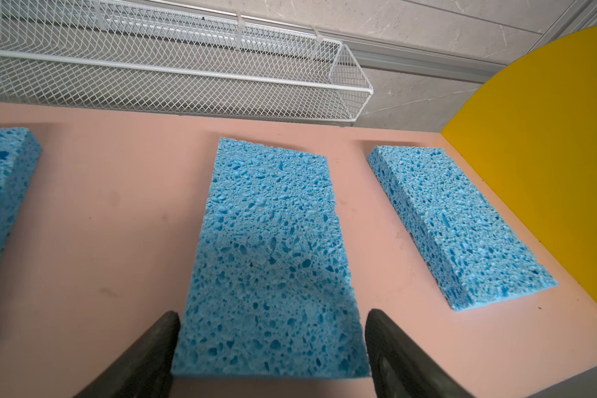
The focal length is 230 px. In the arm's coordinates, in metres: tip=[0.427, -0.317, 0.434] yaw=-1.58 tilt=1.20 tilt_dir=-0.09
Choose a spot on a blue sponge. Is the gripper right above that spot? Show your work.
Blue sponge: at (271, 319)
Where the gripper would land: (272, 327)
Error right in the image ~ -0.002 m
Error up in the image ~ 0.001 m
Image right, in the arm's axes = (cos(yaw), sin(yaw)) = (cos(-1.58), sin(-1.58)) = (-0.009, -1.000)
Image up, in the arm's axes = (-sin(yaw), cos(yaw)) = (1.000, -0.009)
Move = error right * image right + error up * image up = -0.002 * (-0.009, -1.000) + 0.001 * (1.000, -0.009) = (0.001, 0.002) m
Goal = tip + move = (0.427, -0.317) + (0.001, 0.002) = (0.428, -0.315) m
Distance to move = sqrt(0.001**2 + 0.002**2) = 0.002 m
Lined up (within 0.02 m)? 0.002 < 0.02, so yes
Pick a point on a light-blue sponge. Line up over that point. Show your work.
Light-blue sponge: at (485, 269)
Where the gripper would land: (272, 327)
Error right in the image ~ 0.129 m
Error up in the image ~ 0.034 m
Image right, in the arm's axes = (cos(yaw), sin(yaw)) = (cos(-1.58), sin(-1.58)) = (-0.009, -1.000)
Image up, in the arm's axes = (-sin(yaw), cos(yaw)) = (1.000, -0.009)
Move = error right * image right + error up * image up = 0.129 * (-0.009, -1.000) + 0.034 * (1.000, -0.009) = (0.033, -0.129) m
Goal = tip + move = (0.427, -0.317) + (0.033, -0.129) = (0.460, -0.446) m
Distance to move = sqrt(0.033**2 + (-0.129)**2) = 0.133 m
Lined up to begin with (within 0.02 m)? 0.133 >= 0.02, so no
